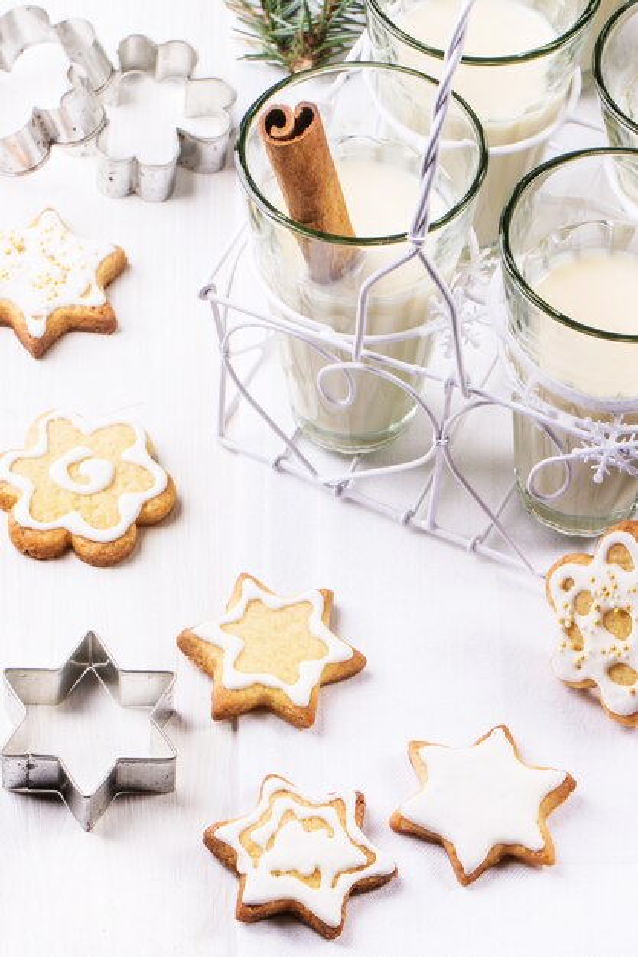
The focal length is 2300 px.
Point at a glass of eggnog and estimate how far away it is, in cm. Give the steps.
Pixel: (374, 243)
Endpoints: (346, 451), (371, 63)
Span in pixels = sqrt((371 - 346)**2 + (451 - 63)**2) = 389 px
Real span ~ 12.7 cm
Distance from the camera = focal length * real span / span in pixels = 2300 * 12.7 / 389 = 75.1 cm
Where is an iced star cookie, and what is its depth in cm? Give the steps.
Pixel: (300, 855)
Endpoints: (204, 838), (395, 872)
Span in pixels = sqrt((395 - 204)**2 + (872 - 838)**2) = 194 px
Real span ~ 6.1 cm
Distance from the camera = focal length * real span / span in pixels = 2300 * 6.1 / 194 = 72.3 cm
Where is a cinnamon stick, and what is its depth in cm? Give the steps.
Pixel: (309, 185)
Endpoints: (285, 106), (338, 277)
Span in pixels = sqrt((338 - 285)**2 + (277 - 106)**2) = 179 px
Real span ~ 5.5 cm
Distance from the camera = focal length * real span / span in pixels = 2300 * 5.5 / 179 = 70.7 cm
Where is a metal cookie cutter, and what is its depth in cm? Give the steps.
Pixel: (185, 139)
Endpoints: (149, 199), (184, 42)
Span in pixels = sqrt((184 - 149)**2 + (199 - 42)**2) = 161 px
Real span ~ 6.3 cm
Distance from the camera = focal length * real span / span in pixels = 2300 * 6.3 / 161 = 90.0 cm
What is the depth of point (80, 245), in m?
0.855
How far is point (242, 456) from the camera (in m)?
0.818
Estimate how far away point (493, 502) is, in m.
0.803
